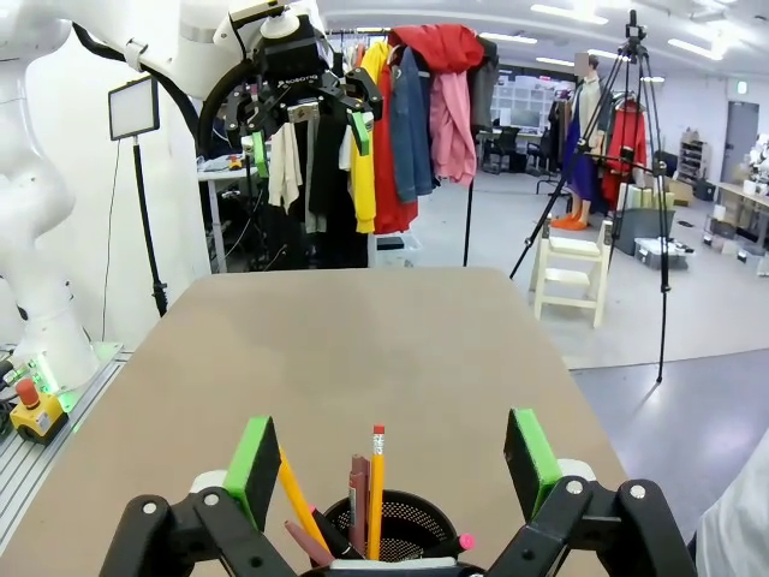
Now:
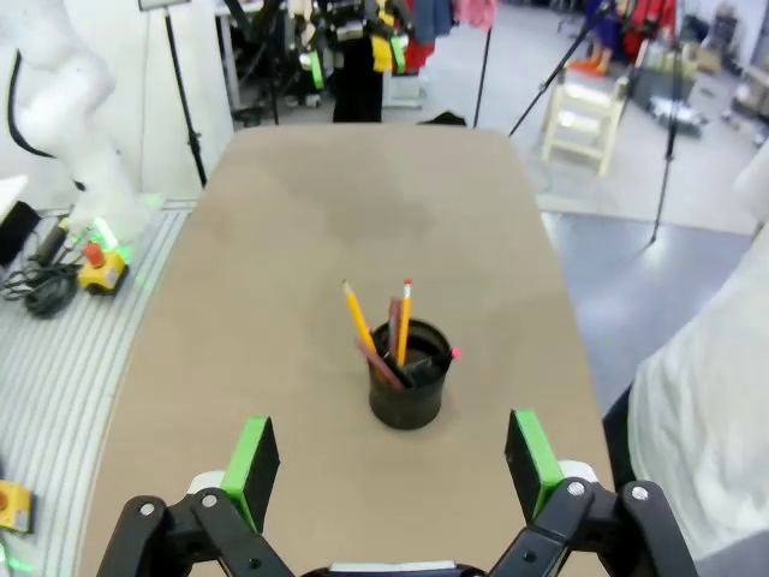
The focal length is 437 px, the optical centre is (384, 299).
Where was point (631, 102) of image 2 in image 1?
[616, 248]
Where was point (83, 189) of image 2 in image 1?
[26, 318]
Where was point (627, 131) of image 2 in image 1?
[616, 278]
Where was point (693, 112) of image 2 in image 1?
[677, 244]
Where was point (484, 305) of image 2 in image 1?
[497, 468]
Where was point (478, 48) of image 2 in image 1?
[461, 216]
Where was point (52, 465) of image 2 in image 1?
out of view
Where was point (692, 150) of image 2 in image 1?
[681, 282]
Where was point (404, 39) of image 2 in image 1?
[368, 117]
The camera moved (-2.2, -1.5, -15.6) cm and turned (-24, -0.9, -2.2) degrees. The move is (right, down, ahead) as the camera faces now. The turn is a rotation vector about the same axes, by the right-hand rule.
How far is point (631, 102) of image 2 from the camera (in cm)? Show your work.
In image 1: (616, 248)
Lens distortion: too large to triangulate
Depth ≈ 331.1 cm
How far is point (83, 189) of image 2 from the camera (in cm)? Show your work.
In image 1: (26, 318)
Lens distortion: too large to triangulate
Depth ≈ 72.7 cm
